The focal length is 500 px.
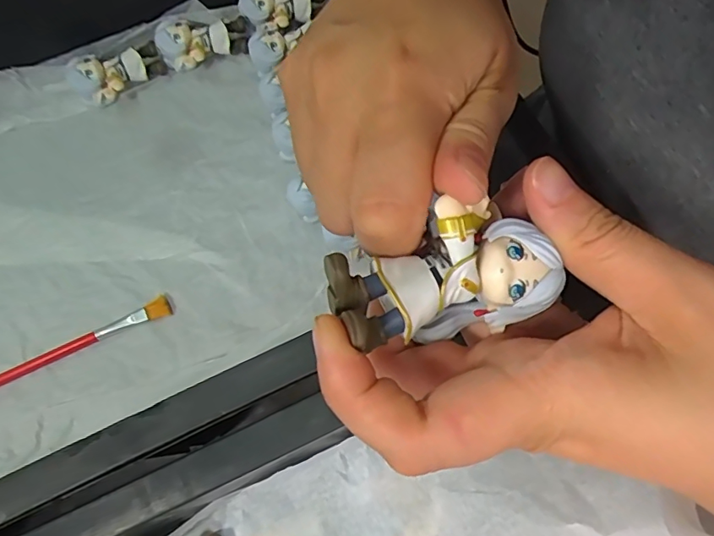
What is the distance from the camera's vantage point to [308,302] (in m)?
0.30

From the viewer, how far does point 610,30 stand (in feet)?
0.68

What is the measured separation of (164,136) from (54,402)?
185mm

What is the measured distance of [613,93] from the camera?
0.21m

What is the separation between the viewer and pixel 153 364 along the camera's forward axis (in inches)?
11.47

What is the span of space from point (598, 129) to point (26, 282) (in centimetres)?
33.3

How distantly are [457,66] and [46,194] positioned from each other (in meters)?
0.31

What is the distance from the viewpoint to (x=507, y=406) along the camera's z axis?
109 millimetres

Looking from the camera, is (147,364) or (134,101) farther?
(134,101)

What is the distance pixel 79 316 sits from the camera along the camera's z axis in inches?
11.78

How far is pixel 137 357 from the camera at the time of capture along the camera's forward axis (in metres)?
0.29

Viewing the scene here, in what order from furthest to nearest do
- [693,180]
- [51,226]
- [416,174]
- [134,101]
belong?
[134,101], [51,226], [693,180], [416,174]

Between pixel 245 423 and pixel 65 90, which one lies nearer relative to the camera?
pixel 245 423

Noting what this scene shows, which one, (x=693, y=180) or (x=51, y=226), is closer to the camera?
(x=693, y=180)

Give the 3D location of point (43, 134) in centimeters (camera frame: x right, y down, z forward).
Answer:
(-21.8, -9.3, 34.6)

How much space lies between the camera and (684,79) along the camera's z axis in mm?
194

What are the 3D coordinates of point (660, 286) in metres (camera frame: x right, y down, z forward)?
(0.069, 0.004, 0.113)

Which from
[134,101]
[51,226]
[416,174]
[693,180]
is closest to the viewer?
[416,174]

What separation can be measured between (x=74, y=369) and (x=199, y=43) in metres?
0.23

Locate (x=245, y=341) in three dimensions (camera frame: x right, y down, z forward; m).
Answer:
(-0.066, 0.044, 0.295)

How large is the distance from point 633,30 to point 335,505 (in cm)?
24.5

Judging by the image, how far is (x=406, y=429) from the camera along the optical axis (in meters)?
0.11
